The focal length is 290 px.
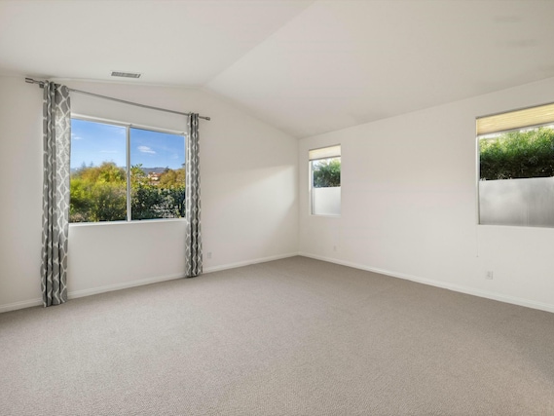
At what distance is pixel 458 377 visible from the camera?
6.84ft

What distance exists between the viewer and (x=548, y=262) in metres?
3.32

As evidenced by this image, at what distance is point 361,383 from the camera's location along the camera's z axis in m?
2.04

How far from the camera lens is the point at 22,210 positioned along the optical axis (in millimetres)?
3528

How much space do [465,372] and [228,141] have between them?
15.7 feet

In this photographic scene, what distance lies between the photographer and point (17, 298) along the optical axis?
3.53m

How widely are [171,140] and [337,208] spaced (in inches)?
134

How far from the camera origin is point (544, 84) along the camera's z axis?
3308 mm

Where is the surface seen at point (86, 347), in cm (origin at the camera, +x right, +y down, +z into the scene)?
(-170, 124, 259)

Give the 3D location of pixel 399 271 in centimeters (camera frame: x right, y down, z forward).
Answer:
(204, 105, 479)

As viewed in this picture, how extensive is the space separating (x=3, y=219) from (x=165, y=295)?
6.78 feet

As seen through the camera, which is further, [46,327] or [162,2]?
[46,327]

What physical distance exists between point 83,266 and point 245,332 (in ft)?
8.61

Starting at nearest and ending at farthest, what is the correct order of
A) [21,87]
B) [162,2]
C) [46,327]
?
1. [162,2]
2. [46,327]
3. [21,87]

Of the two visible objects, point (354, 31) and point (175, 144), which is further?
point (175, 144)

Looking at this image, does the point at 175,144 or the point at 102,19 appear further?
the point at 175,144

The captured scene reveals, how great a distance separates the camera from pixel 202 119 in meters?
5.15

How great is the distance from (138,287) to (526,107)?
5.69 m

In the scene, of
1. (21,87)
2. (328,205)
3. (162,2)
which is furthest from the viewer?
(328,205)

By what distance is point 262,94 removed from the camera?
16.1 ft

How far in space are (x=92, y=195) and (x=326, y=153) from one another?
4.30 m

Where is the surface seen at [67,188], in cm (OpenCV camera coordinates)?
(-270, -25, 375)

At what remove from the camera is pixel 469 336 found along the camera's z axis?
8.88ft
